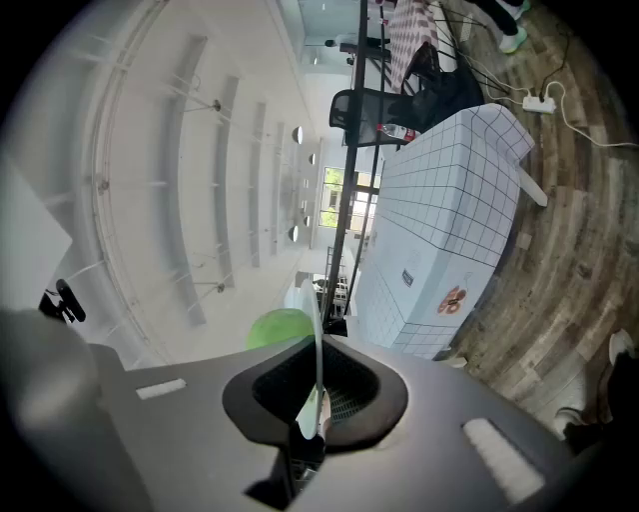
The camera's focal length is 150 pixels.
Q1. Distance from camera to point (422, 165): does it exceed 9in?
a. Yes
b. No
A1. a. Yes

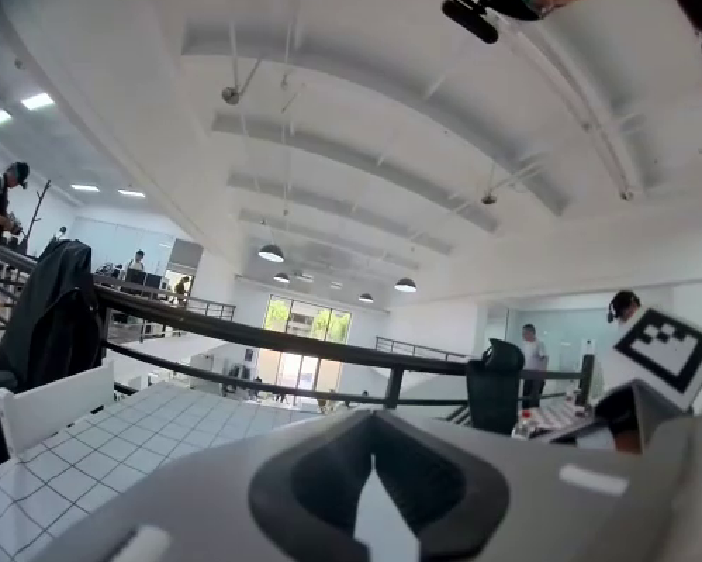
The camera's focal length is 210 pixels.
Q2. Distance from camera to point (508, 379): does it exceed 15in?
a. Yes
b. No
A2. a. Yes

